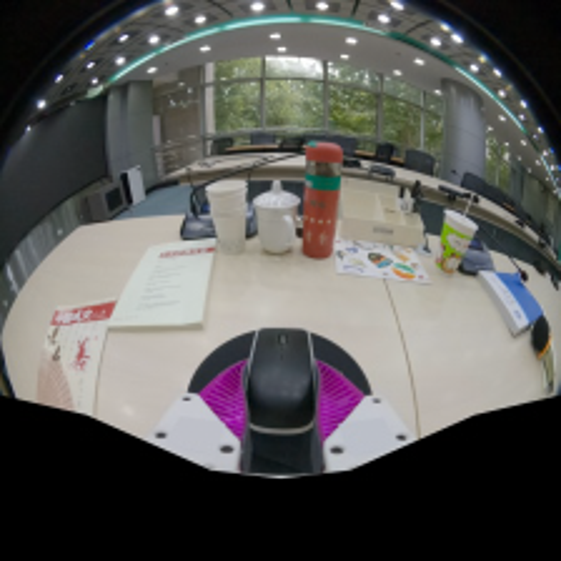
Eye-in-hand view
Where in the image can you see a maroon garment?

can't see any maroon garment

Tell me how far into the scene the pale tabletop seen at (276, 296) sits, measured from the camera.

about 350 mm

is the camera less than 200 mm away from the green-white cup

no

